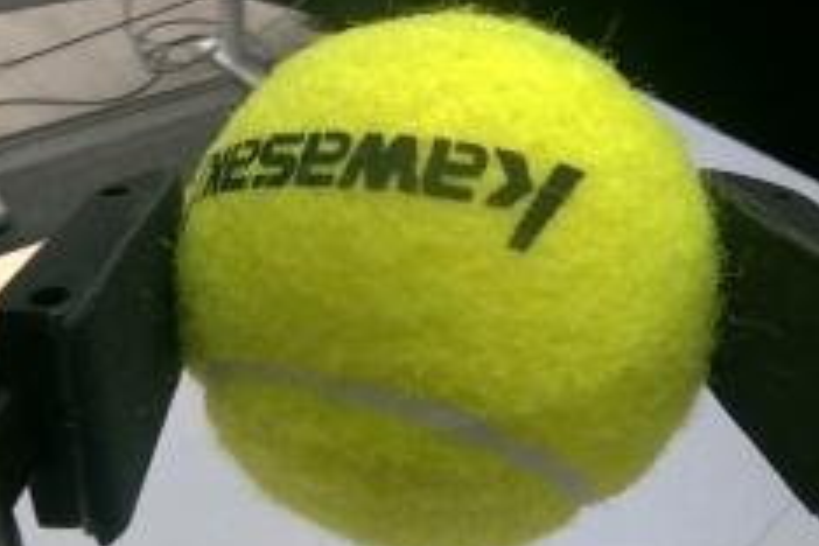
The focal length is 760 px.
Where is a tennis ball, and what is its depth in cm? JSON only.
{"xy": [446, 243], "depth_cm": 7.8}
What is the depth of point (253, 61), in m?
2.112
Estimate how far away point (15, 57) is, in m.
2.058
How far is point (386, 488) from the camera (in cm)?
8.3
